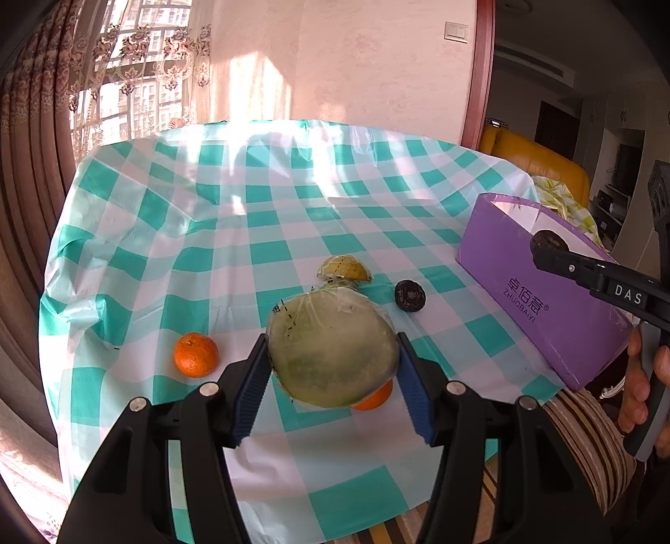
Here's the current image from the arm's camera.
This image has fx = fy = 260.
**Question:** Not the length, the width: how wide is the plastic-wrapped green fruit?
**Answer:** Roughly 5.6 cm.

**Question:** how far is it the yellow sofa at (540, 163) to the plastic-wrapped green fruit at (331, 352)
**Answer:** Just about 168.4 cm.

